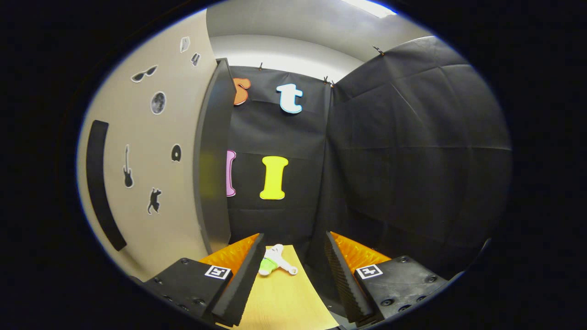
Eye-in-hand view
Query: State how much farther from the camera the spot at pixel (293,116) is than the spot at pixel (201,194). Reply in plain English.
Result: About 560 mm further away.
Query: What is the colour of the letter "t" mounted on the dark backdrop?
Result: Light blue and white
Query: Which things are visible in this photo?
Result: Gripper jaws, decorative letters, black fabric backdrop, wall stickers, a small white and green object, a wooden surface, a ceiling light
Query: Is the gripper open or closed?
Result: The gripper is open.
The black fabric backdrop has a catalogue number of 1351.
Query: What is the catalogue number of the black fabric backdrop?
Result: The catalogue number of the black fabric backdrop is 1351.
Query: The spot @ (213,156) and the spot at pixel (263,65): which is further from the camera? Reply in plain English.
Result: The spot at pixel (263,65) is further.
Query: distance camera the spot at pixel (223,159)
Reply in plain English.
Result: It's about 575 mm away.
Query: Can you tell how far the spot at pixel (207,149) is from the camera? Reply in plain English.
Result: Its depth is about 383 mm.
